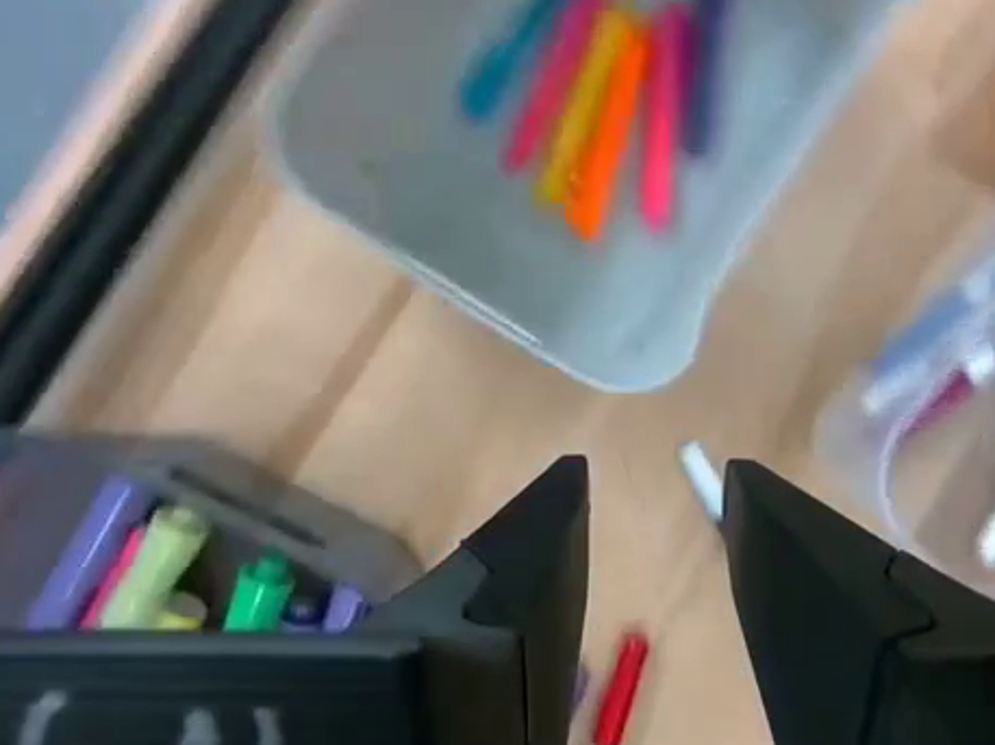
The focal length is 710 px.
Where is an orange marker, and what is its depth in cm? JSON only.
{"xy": [596, 170], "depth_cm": 26.2}
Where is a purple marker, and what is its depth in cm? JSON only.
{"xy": [118, 509], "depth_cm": 22.4}
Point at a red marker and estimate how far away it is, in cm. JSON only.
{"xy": [615, 704], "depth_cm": 27.1}
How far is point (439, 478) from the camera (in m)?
0.269
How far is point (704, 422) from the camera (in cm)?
27.7
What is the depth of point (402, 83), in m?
0.244
